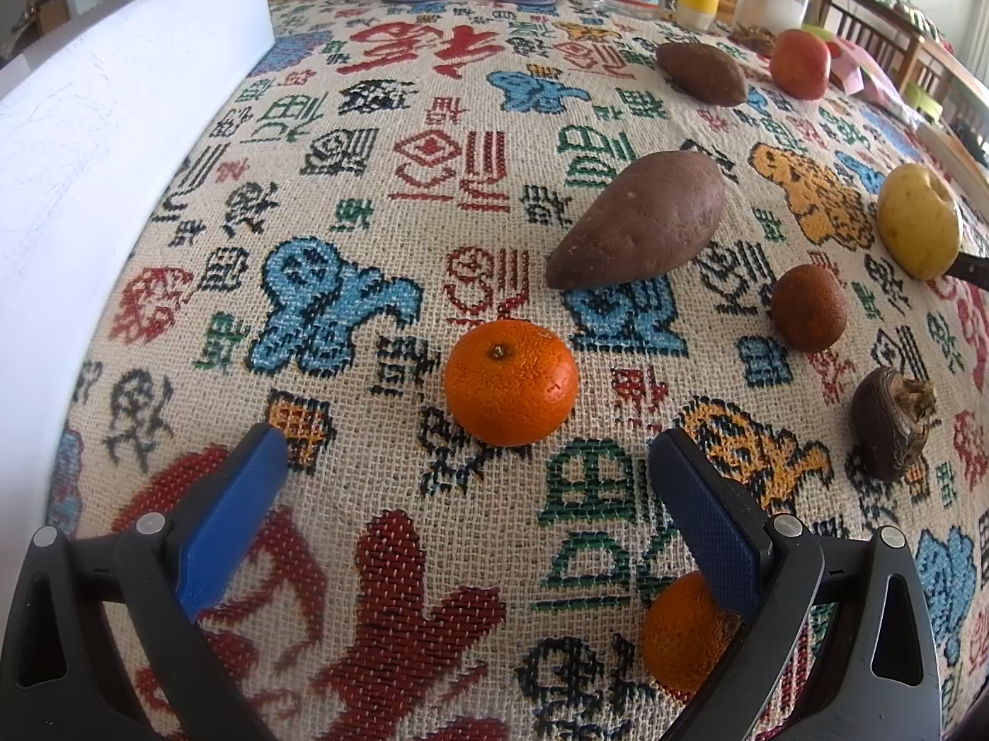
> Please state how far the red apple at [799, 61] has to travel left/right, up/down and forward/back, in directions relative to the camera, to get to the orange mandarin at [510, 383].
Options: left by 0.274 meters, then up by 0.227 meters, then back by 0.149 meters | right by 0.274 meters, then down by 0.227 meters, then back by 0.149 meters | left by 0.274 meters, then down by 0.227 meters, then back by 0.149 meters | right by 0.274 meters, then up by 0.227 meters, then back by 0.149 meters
left by 0.274 meters, then down by 0.227 meters, then back by 0.149 meters
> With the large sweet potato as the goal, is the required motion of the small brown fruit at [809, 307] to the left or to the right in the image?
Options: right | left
left
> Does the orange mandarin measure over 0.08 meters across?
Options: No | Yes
No
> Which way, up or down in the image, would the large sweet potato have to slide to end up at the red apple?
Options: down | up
up
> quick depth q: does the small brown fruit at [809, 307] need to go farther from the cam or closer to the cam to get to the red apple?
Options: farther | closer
farther
